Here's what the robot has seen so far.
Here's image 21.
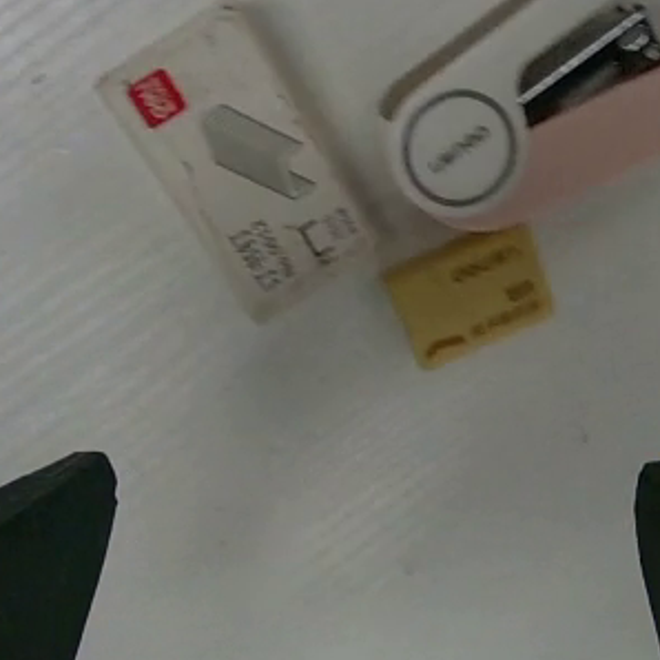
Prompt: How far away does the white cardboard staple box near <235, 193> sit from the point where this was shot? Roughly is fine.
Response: about 16 cm

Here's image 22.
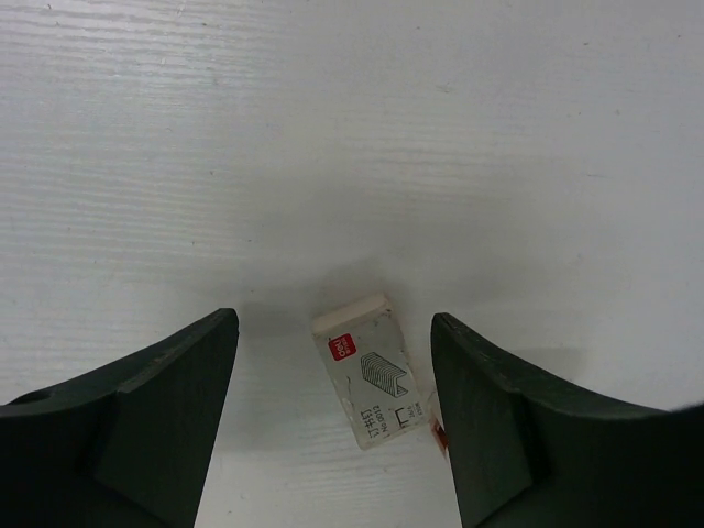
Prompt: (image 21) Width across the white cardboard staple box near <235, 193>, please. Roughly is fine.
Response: about 3 cm

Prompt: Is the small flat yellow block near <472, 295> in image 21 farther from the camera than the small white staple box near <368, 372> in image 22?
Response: yes

